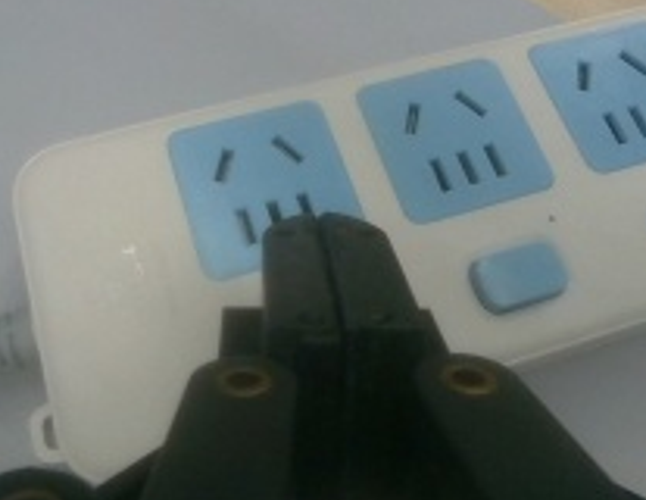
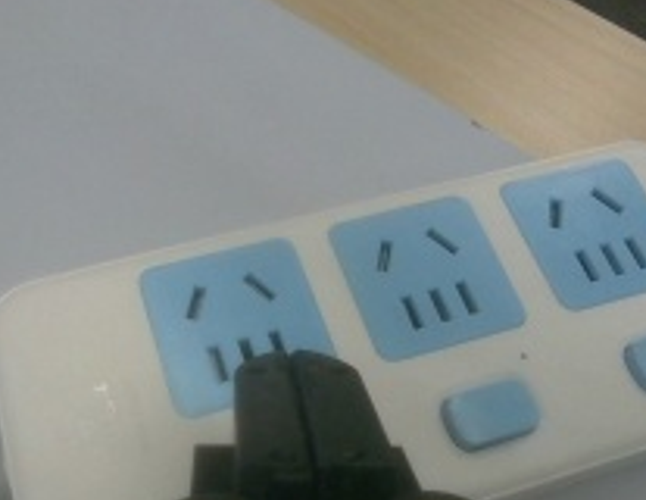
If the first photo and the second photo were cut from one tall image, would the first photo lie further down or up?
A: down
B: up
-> A
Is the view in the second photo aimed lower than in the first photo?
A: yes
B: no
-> B
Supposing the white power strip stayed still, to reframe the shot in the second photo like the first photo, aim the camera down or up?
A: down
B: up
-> A
